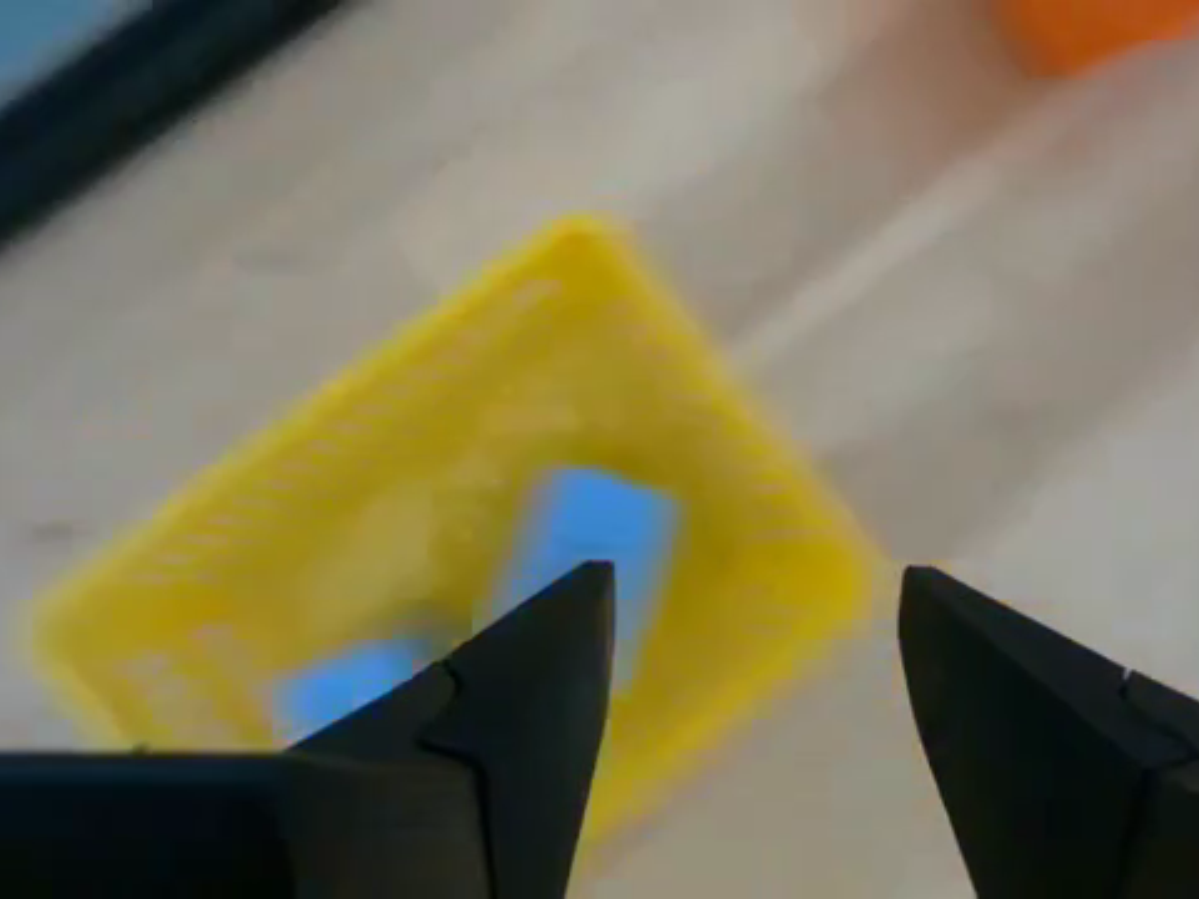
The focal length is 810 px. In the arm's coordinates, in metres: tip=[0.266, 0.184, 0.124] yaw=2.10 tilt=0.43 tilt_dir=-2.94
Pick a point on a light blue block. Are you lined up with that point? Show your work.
Light blue block: at (603, 520)
Going straight down, the gripper lands at: (650, 549)
Error right in the image ≈ -0.017 m
Error up in the image ≈ 0.009 m
Image right, in the arm's axes = (cos(yaw), sin(yaw)) = (cos(2.10), sin(2.10)) = (-0.505, 0.863)
Image up, in the arm's axes = (-sin(yaw), cos(yaw)) = (-0.863, -0.505)
Move = error right · image right + error up · image up = -0.017 · (-0.505, 0.863) + 0.009 · (-0.863, -0.505) = (0.001, -0.019) m
Target = tip + move = (0.266, 0.184) + (0.001, -0.019) = (0.267, 0.165) m
Distance to move = √(0.001² + (-0.019)²) = 0.019 m
Lined up (within 0.02 m)? 0.019 < 0.02, so yes
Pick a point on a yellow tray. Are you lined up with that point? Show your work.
Yellow tray: at (330, 545)
Going straight down, the gripper lands at: (650, 549)
Error right in the image ≈ -0.090 m
Error up in the image ≈ 0.001 m
Image right, in the arm's axes = (cos(yaw), sin(yaw)) = (cos(2.10), sin(2.10)) = (-0.505, 0.863)
Image up, in the arm's axes = (-sin(yaw), cos(yaw)) = (-0.863, -0.505)
Move = error right · image right + error up · image up = -0.090 · (-0.505, 0.863) + 0.001 · (-0.863, -0.505) = (0.045, -0.078) m
Target = tip + move = (0.266, 0.184) + (0.045, -0.078) = (0.311, 0.106) m
Distance to move = √(0.045² + (-0.078)²) = 0.090 m
Lined up (within 0.02 m)? 0.090 ≥ 0.02, so no
